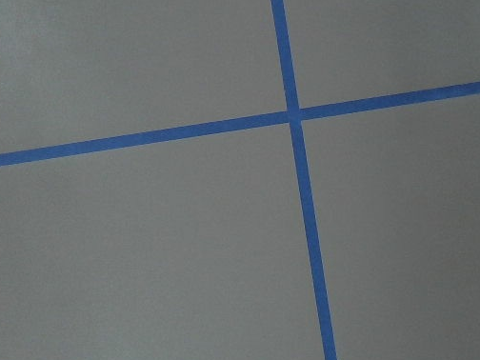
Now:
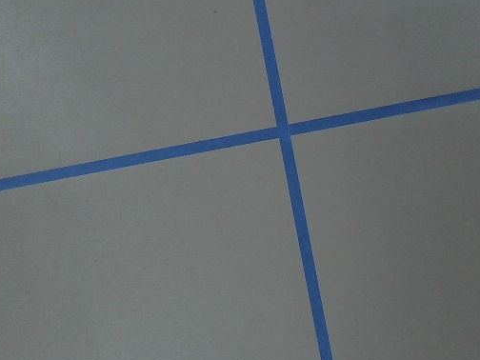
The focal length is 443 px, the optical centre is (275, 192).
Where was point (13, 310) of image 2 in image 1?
[7, 292]
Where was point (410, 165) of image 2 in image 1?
[424, 156]
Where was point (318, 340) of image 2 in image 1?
[322, 332]
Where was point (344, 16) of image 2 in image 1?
out of view
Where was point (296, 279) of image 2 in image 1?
[302, 269]
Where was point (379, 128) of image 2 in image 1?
[393, 116]
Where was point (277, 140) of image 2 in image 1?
[287, 125]
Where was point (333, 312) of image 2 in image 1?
[338, 304]
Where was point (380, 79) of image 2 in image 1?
[396, 65]
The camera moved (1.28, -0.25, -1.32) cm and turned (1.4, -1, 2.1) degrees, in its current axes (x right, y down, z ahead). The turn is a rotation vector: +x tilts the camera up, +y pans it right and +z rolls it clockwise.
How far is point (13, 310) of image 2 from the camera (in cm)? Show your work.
In image 1: (7, 292)
Lens distortion: small
With the camera's turn undone = (7, 292) rotated by (-1.4, 1, -2.1) degrees = (20, 312)
Shift in x = 20 − 13 = 7 px, too small to triangulate
Depth by eye ≈ 38.7 cm
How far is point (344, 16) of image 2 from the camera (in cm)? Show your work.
In image 1: out of view, so can't triangulate
Depth by eye ≈ 38.4 cm
